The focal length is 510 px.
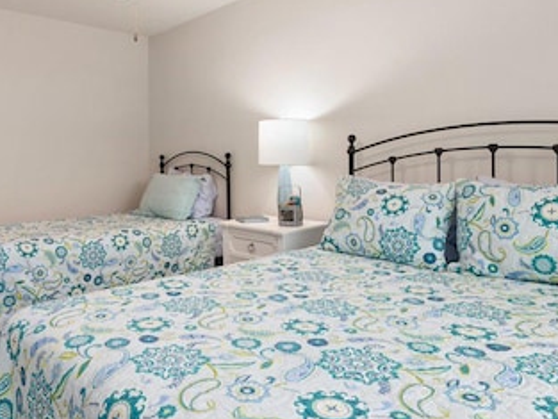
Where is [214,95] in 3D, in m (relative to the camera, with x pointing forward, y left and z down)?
(4.15, 0.55, -0.96)

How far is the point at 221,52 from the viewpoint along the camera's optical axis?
4041 millimetres

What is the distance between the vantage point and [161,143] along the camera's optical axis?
476 cm

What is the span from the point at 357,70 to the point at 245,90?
1039 millimetres

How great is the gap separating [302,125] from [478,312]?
1870 millimetres

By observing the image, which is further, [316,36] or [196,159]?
[196,159]

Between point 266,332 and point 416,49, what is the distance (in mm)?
2037

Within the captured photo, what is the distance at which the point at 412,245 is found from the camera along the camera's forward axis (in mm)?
2341

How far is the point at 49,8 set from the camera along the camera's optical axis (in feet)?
12.4

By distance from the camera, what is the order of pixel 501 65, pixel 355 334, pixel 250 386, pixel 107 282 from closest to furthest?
pixel 250 386 < pixel 355 334 < pixel 501 65 < pixel 107 282

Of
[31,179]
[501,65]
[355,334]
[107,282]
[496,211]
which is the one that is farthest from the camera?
[31,179]

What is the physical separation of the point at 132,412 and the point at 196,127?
3533 mm

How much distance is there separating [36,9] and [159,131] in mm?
1557

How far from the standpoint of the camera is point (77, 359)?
1.26 meters

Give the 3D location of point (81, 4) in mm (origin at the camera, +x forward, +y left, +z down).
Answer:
(3729, 1587, -1646)

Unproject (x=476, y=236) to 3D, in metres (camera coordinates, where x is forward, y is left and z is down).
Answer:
(2.22, -0.77, 0.09)

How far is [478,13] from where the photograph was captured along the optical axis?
2660mm

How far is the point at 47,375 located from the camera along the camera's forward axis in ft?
4.22

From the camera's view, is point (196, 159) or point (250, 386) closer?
point (250, 386)

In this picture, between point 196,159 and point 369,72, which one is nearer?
point 369,72

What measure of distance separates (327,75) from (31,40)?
2.57 m

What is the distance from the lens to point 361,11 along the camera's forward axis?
122 inches

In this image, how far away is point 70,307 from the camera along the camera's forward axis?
1.60 m
